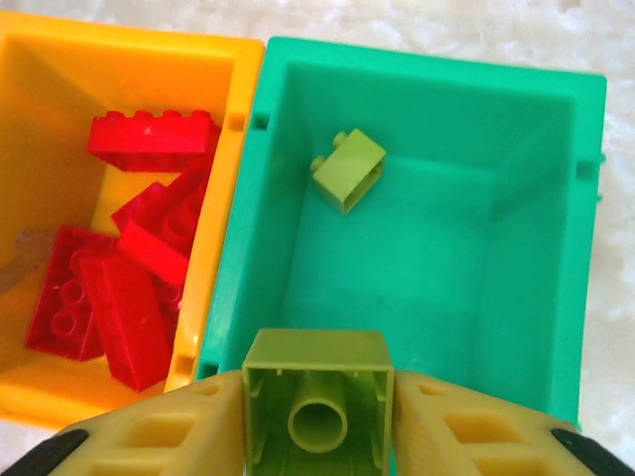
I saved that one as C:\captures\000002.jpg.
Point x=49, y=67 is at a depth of 0.172 m.
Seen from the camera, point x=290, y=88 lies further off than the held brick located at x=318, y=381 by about 0.062 m.
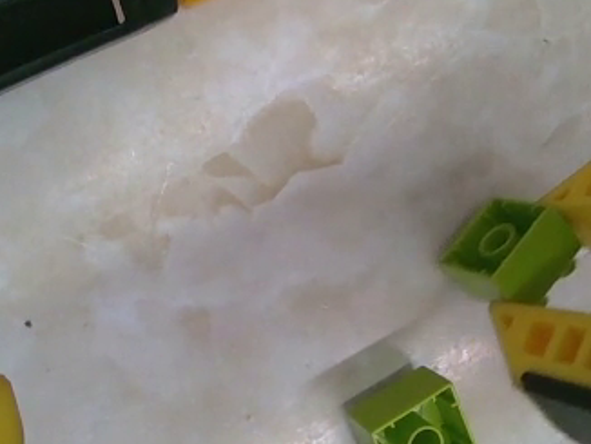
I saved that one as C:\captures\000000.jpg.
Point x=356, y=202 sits 0.239 m from the camera.
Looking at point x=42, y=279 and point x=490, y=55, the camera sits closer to point x=42, y=279.
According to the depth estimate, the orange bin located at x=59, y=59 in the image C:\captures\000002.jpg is 0.169 m from the camera.
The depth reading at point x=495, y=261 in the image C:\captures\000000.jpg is 0.230 m.
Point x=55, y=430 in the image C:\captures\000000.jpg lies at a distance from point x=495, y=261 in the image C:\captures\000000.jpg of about 0.144 m.
